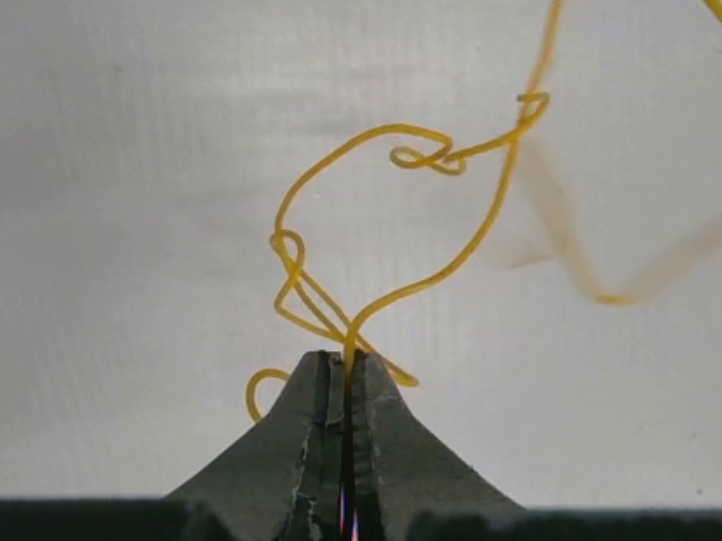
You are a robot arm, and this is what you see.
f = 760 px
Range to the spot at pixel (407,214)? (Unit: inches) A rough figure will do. That's 10 in.
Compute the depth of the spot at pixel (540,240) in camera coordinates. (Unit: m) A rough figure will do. It's about 0.27 m away.
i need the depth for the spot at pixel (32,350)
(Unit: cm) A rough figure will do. About 24 cm.
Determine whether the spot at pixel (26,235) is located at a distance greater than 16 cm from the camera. Yes.
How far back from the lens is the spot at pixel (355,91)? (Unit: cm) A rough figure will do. I'd estimate 24 cm.
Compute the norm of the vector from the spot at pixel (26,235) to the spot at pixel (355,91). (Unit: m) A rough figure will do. Looks like 0.11 m.
